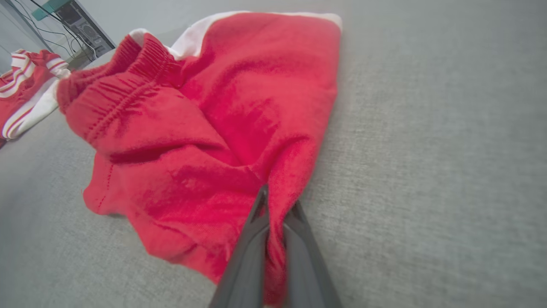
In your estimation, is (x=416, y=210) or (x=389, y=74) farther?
(x=389, y=74)

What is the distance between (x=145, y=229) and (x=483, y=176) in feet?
0.474

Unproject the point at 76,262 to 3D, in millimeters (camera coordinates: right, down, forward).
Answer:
(-129, 60, 134)

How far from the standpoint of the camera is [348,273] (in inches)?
3.02

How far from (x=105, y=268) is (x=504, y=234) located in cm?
18.7

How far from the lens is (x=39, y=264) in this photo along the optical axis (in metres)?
0.151

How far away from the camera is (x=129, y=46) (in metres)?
0.131

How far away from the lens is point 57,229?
0.161 m

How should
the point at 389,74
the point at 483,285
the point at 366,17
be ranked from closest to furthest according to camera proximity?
the point at 483,285, the point at 389,74, the point at 366,17

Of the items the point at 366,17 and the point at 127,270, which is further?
the point at 366,17

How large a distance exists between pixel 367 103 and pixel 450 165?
50mm

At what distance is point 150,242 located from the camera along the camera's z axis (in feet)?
0.319

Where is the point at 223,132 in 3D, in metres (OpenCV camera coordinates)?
(-0.027, -0.022, 0.120)

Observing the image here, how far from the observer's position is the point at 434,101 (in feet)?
0.325

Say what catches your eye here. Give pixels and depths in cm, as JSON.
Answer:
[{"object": "red cloth", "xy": [213, 119], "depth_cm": 12.5}]

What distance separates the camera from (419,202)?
7.9cm

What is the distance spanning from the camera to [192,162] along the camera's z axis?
98mm

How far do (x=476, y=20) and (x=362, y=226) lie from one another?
15.5 centimetres
